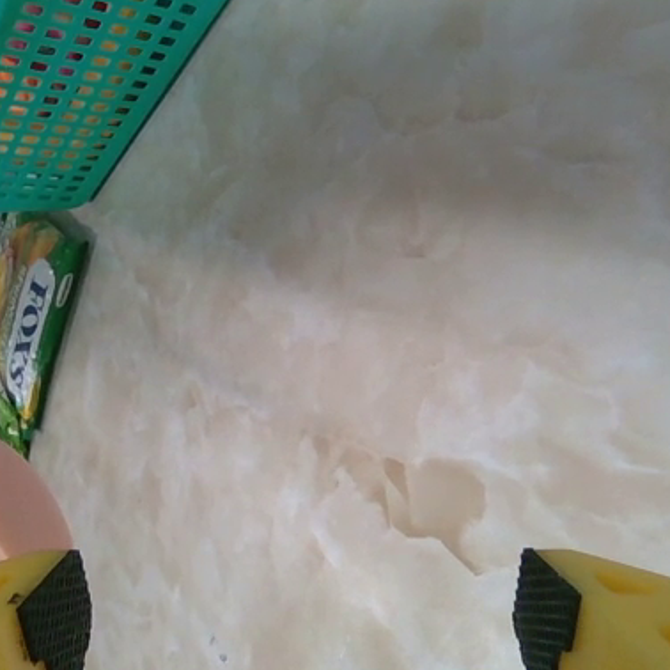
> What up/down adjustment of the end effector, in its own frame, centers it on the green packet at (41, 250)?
3.3 in down
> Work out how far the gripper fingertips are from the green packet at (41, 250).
16.2 in
